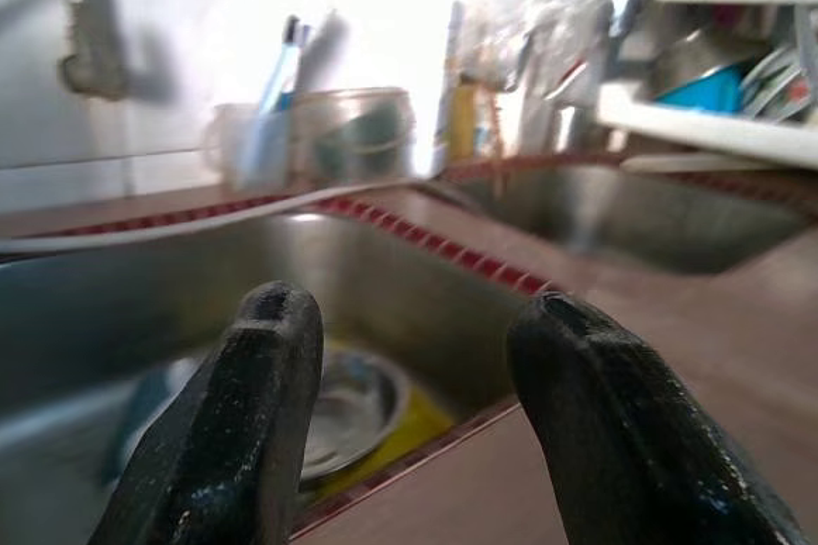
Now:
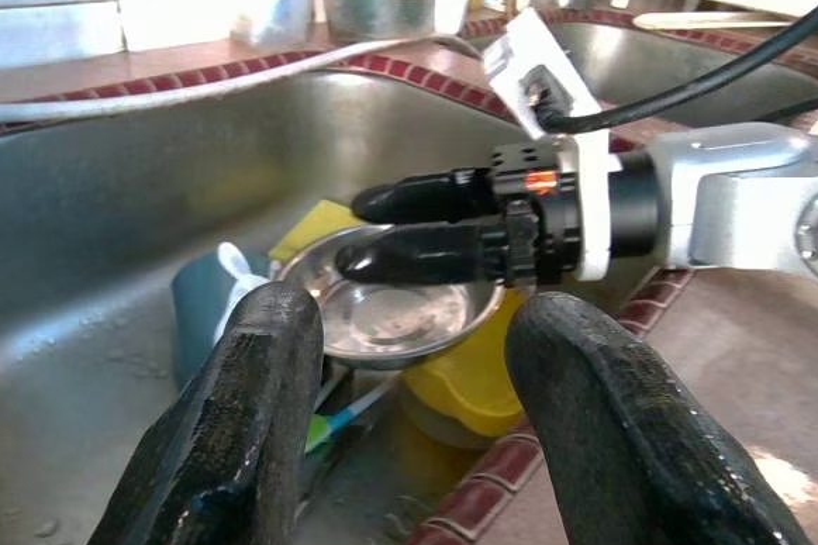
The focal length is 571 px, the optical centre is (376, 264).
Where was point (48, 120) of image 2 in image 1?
[41, 252]
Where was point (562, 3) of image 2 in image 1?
[556, 148]
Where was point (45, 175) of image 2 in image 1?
[33, 295]
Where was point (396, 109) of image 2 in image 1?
[359, 245]
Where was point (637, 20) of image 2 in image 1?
[624, 163]
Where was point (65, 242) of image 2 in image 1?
[45, 351]
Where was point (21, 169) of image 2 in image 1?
[13, 290]
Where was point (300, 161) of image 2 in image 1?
hidden
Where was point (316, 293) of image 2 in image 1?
hidden
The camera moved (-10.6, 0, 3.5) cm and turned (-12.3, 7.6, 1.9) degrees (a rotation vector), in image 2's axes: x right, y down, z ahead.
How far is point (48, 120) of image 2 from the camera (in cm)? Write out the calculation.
In image 1: (41, 252)
Lens distortion: small
Corrected for the turn = (41, 252) rotated by (12.3, -7.6, -1.9) degrees = (-84, 134)
Parallax in x = -84 - 48 = -132 px
Pixels from centre = -84 - 376 = -460 px
Depth = (focal length * move right - pixels from centre * move ahead) / parallax = (571 * (-10.6) - (-460) * 3.5) / (-132) = (-6052.6 - (-1610)) / (-132) = -4442.6 / (-132) = 33.7 cm
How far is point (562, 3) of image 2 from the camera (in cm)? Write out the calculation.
In image 1: (556, 148)
Lens distortion: small
Corrected for the turn = (556, 148) rotated by (12.3, -7.6, -1.9) degrees = (479, 13)
Parallax in x = 479 - 562 = -83 px
Pixels from centre = 479 - 376 = 103 px
Depth = (focal length * move right - pixels from centre * move ahead) / parallax = (571 * (-10.6) - 103 * 3.5) / (-83) = (-6052.6 - 360.5) / (-83) = -6413.1 / (-83) = 77.3 cm
